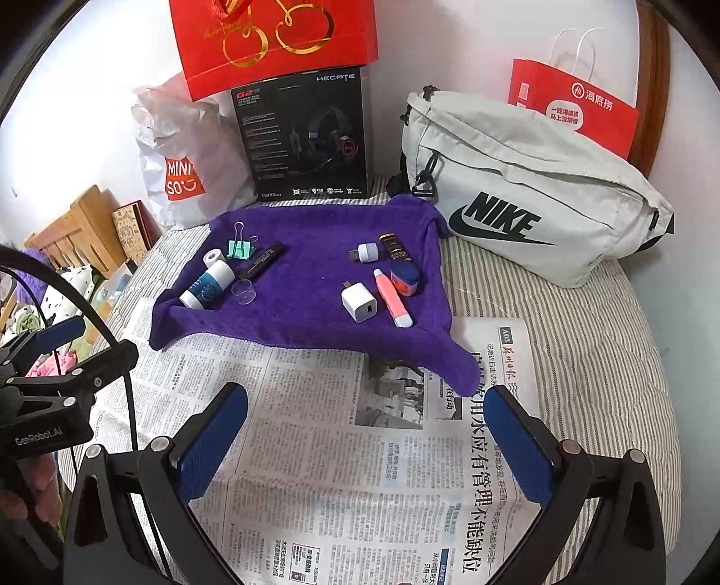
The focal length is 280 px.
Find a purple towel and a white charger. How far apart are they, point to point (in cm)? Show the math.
Purple towel: at (314, 274), depth ≈ 33.9 cm
White charger: at (358, 306), depth ≈ 27.3 cm
Gap in the image plane ≈ 6.9 cm
Depth gap = 33.9 - 27.3 = 6.6 cm
Total distance = √(gap in the image plane² + depth gap²) = √(6.9² + 6.6²) = 9.5 cm
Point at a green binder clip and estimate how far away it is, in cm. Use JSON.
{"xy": [240, 246], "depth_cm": 36.4}
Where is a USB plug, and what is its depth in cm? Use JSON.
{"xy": [367, 252], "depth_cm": 33.2}
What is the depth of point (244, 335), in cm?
27.9
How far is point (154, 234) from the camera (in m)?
0.67
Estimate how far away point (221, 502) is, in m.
0.17
